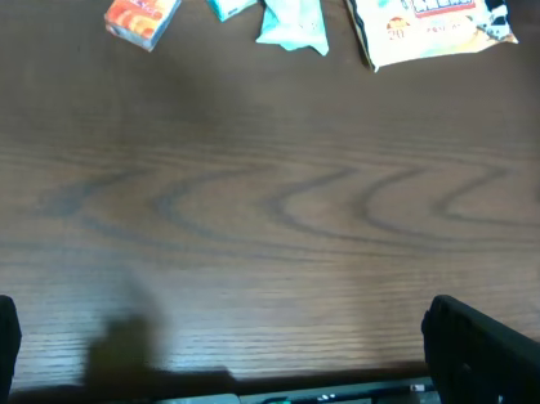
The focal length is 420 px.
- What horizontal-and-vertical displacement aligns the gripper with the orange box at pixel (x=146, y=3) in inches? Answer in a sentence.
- Pointing the fingers straight at the orange box calls for a shift of 2.8 in left and 1.6 in up.
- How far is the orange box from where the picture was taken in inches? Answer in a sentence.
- In camera coordinates, the orange box has a depth of 16.4 in.
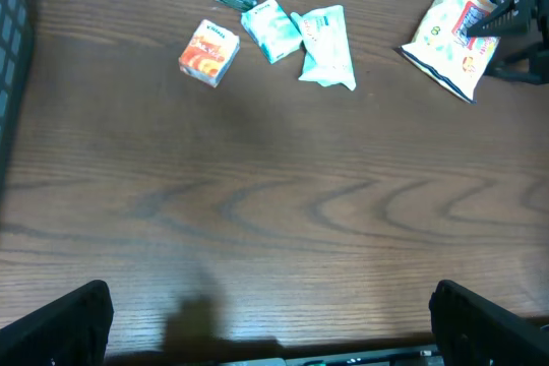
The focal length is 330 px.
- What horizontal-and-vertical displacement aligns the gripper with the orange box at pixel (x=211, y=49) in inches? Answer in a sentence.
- Pointing the fingers straight at the orange box calls for a shift of 2.8 in left and 1.6 in up.
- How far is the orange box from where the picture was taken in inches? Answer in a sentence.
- In camera coordinates, the orange box has a depth of 16.5 in.
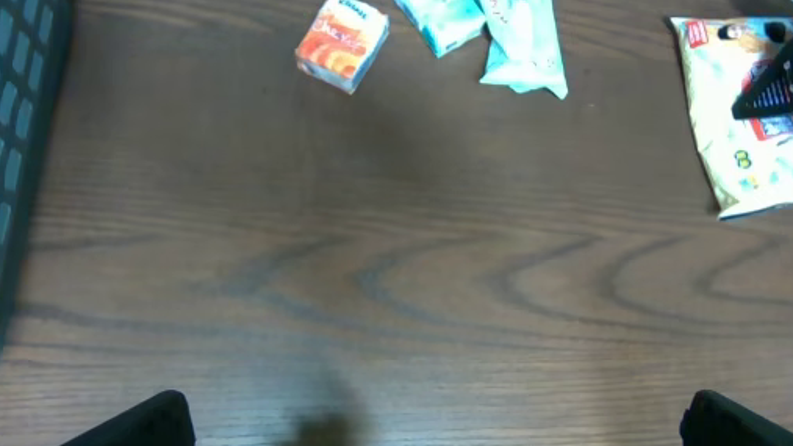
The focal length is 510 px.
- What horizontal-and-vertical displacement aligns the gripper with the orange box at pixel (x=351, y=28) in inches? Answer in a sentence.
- Pointing the fingers straight at the orange box calls for a shift of 2.6 in left and 1.8 in up.
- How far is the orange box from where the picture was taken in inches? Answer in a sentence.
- In camera coordinates, the orange box has a depth of 16.6 in.
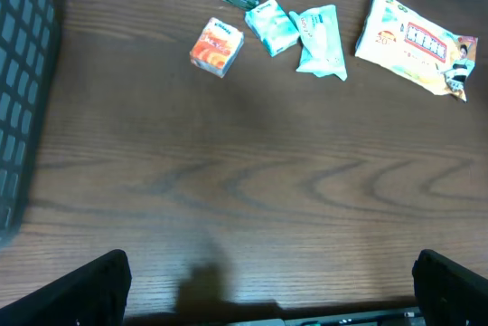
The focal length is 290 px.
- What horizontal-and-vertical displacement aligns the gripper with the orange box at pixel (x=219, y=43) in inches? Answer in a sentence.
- Pointing the fingers straight at the orange box calls for a shift of 2.8 in left and 1.6 in up.
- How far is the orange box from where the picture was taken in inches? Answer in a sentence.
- In camera coordinates, the orange box has a depth of 16.4 in.
